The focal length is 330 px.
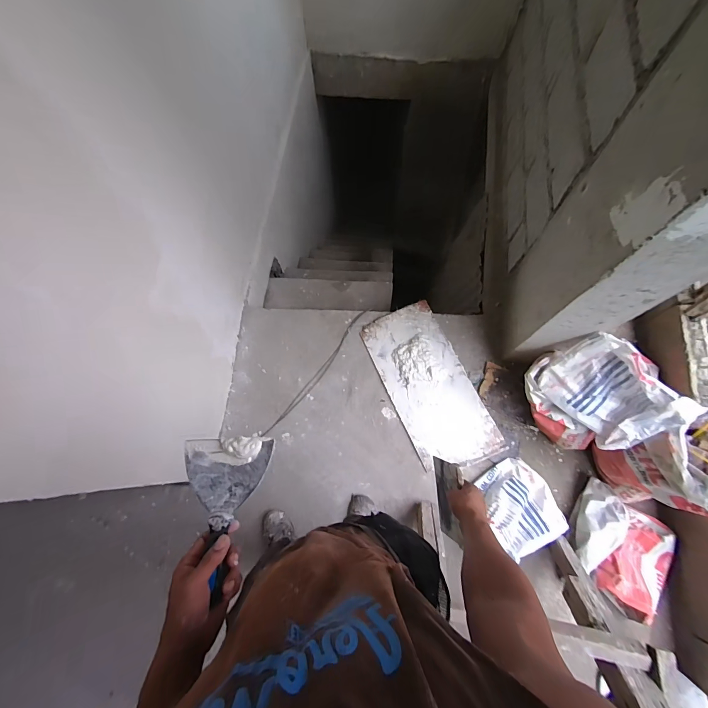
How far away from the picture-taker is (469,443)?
1.424 metres

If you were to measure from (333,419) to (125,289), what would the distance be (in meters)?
0.924

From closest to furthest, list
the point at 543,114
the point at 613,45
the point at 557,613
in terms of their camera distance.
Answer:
the point at 613,45 → the point at 557,613 → the point at 543,114

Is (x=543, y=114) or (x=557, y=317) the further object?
(x=543, y=114)

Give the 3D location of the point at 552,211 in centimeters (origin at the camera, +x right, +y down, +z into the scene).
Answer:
(72.4, -52.2, 119.7)

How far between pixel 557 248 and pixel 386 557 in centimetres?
109.7

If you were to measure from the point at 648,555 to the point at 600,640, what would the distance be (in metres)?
0.656

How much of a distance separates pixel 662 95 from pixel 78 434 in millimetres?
1520

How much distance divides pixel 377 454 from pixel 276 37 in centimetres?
226.3

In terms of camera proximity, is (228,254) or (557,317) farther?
(228,254)

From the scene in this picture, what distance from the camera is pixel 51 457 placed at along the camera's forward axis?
724 mm

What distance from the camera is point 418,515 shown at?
1289mm

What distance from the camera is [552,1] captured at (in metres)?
1.494

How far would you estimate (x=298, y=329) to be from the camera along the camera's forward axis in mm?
1606

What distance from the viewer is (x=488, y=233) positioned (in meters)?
1.852

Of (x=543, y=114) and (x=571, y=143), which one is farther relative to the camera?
(x=543, y=114)

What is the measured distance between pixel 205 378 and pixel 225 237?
2.066ft

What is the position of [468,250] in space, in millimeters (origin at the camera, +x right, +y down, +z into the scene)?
(693, -625, 1979)

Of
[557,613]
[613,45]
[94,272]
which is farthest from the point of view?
[557,613]

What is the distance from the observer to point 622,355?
111.0cm

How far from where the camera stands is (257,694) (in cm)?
26.2

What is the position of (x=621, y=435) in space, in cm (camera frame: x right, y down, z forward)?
(93.2, 28.2, 114.0)

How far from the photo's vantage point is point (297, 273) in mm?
2293
